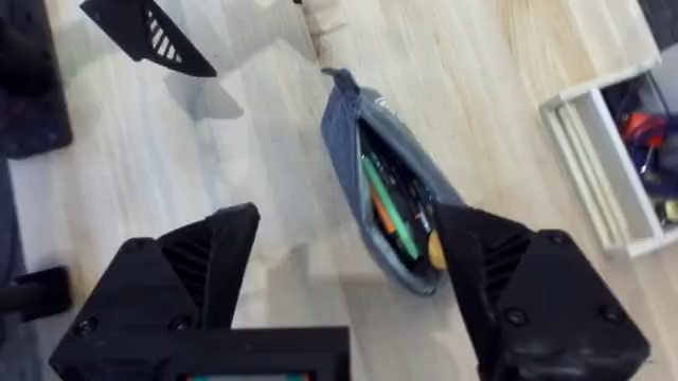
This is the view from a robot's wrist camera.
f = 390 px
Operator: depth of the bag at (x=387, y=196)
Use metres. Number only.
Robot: 0.387
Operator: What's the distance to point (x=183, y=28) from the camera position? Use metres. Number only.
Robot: 0.457
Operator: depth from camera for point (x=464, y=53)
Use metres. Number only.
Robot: 0.463
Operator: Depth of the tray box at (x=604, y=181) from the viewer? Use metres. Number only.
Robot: 0.425
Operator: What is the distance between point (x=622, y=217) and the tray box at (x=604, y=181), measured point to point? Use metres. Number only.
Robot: 0.043
